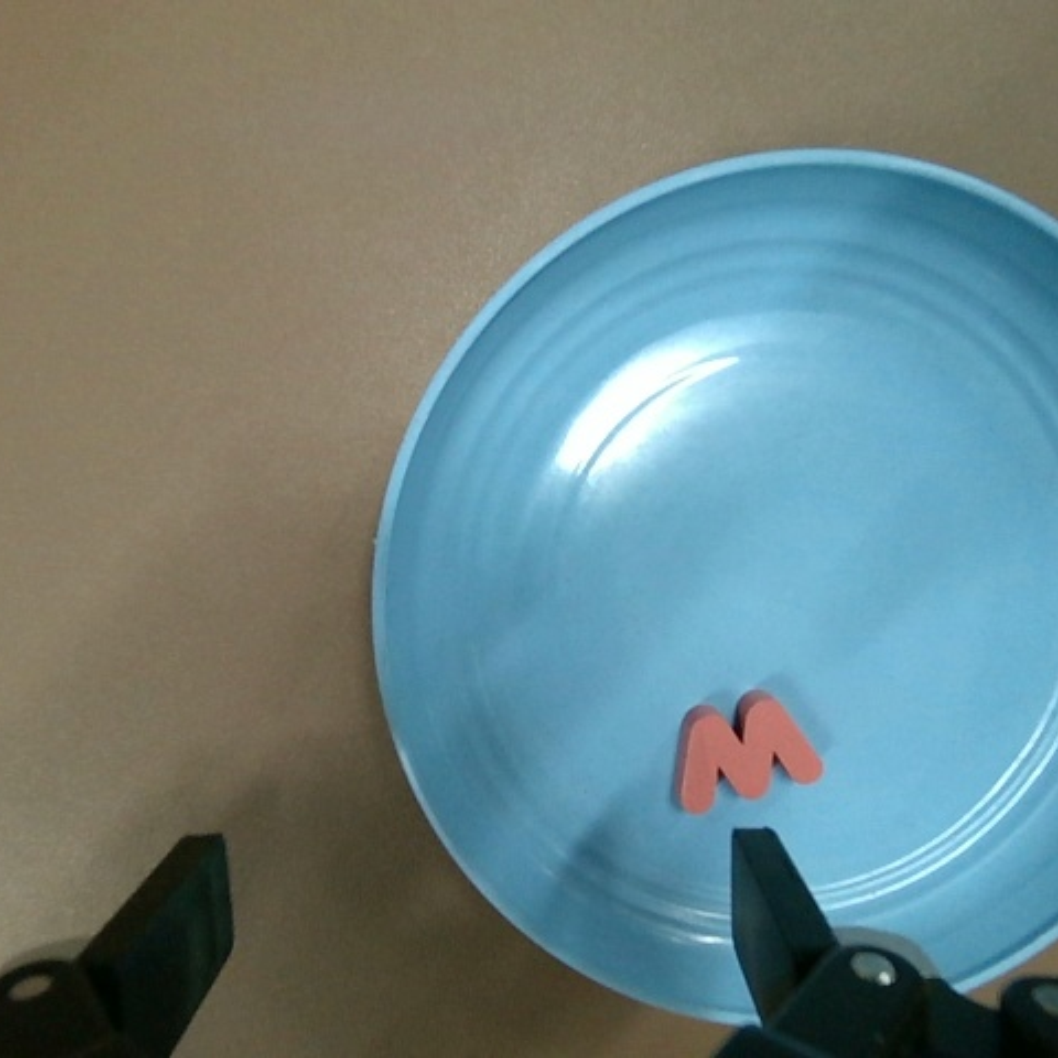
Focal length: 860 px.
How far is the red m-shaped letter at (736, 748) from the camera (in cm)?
20.4
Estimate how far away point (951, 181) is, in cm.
18.2
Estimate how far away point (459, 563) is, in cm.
20.0
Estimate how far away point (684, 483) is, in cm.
20.7
